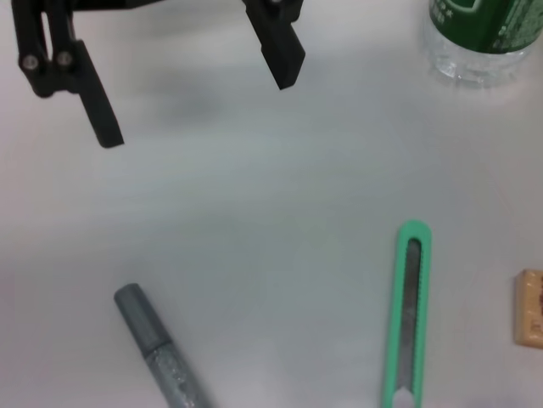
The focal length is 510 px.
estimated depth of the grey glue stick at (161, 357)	9 inches.
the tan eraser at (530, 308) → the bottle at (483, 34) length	5 inches.
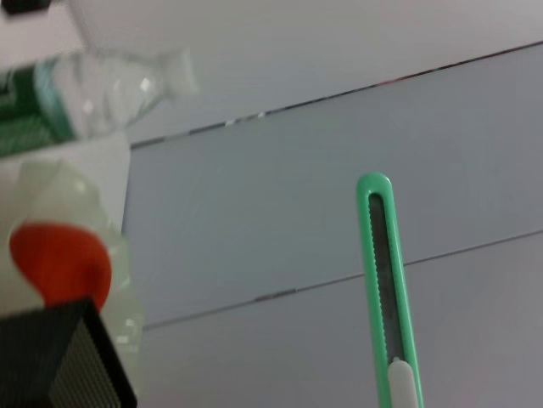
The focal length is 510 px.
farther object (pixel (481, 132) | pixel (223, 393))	Pixel (481, 132).
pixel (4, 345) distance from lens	9 inches.
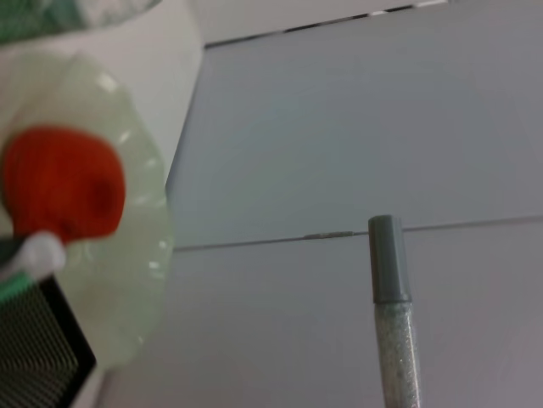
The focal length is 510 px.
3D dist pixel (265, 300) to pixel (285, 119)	10 inches.
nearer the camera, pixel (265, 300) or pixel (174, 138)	Pixel (265, 300).
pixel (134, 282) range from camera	16 inches.
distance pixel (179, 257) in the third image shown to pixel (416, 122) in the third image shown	12 inches.
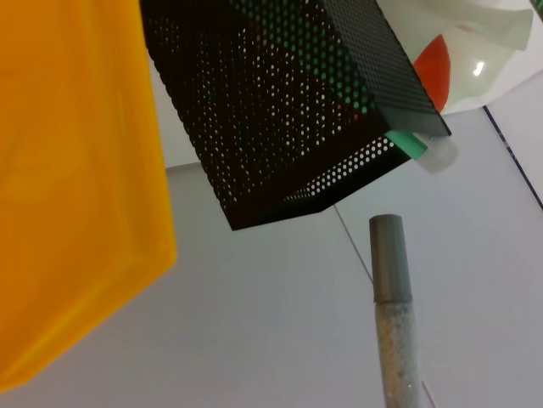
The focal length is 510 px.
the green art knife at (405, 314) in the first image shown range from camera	9 inches.
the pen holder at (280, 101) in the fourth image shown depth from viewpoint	7 inches.
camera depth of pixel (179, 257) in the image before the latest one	21 inches.
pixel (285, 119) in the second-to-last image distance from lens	25 inches.
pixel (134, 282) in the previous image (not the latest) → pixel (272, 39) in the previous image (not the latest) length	19 inches.
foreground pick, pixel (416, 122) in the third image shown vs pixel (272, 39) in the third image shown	Pixel (416, 122) in the third image shown.
